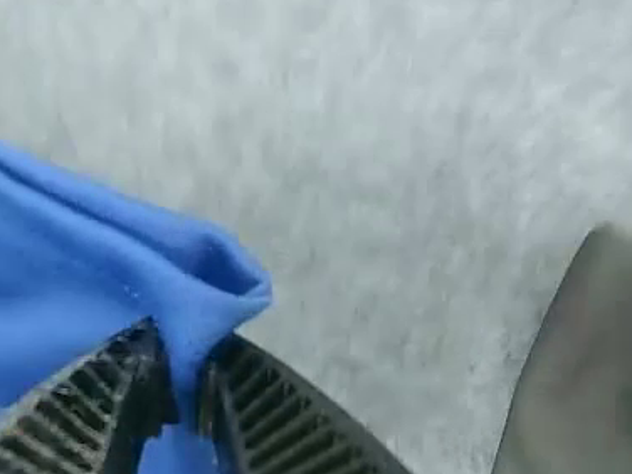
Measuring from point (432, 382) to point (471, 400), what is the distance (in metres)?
0.01

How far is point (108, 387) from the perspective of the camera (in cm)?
11.5

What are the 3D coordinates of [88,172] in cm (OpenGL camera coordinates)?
(-8.4, 2.4, -27.5)

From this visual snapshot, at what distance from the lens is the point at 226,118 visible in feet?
0.93

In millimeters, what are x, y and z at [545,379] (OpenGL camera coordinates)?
(78, -49, -275)

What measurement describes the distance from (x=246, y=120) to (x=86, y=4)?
0.08m

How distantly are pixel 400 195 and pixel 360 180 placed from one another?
0.052ft

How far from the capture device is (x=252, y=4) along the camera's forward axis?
29.1 centimetres

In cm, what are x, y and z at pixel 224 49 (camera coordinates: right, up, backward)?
(-3.5, 7.1, -28.7)

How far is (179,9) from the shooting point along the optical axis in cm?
28.8

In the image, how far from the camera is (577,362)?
0.900ft

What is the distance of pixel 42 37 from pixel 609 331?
0.752 feet

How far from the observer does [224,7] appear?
28.9 centimetres

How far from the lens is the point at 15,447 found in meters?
0.10

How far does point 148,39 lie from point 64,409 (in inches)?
8.22

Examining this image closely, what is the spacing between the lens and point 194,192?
279 mm

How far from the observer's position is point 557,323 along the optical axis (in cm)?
27.9
